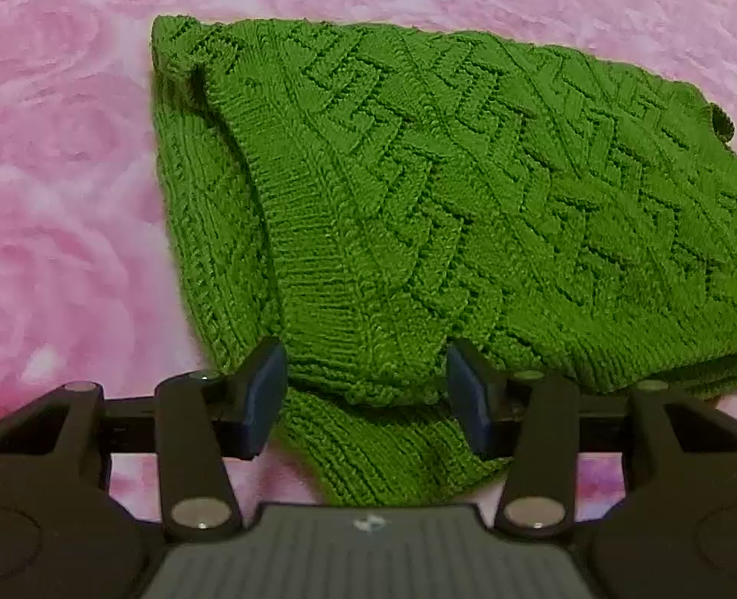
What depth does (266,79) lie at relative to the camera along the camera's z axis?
0.267 meters

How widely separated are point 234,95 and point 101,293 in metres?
0.116

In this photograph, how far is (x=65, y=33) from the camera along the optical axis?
0.312 metres

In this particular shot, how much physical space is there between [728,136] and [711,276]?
192 mm

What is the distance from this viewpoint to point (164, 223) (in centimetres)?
23.4

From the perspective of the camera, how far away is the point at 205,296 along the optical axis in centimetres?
20.3

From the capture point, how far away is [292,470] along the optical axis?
18.3cm

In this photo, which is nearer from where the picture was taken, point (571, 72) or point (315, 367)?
point (315, 367)

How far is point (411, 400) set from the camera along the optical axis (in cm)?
18.7

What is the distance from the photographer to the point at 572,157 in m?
0.281

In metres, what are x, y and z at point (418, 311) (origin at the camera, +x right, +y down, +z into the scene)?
(0.018, 0.004, 0.202)

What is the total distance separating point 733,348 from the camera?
0.747 ft

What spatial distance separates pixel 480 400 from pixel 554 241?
15.6cm

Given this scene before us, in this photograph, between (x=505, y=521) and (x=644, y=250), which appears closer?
(x=505, y=521)

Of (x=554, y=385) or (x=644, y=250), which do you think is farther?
(x=644, y=250)

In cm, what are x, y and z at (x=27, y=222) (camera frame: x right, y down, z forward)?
(-14.9, -2.9, 21.6)

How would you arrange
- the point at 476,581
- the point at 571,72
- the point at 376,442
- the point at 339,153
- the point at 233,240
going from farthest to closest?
the point at 571,72
the point at 339,153
the point at 233,240
the point at 376,442
the point at 476,581

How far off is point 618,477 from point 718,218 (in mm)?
168

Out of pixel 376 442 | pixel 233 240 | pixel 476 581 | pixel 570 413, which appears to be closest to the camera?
pixel 476 581

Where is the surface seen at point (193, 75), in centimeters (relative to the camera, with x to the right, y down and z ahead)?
(-8.5, -10.6, 25.0)

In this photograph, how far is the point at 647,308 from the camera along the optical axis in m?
0.233

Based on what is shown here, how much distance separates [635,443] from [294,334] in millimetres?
125

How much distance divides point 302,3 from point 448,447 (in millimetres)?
368
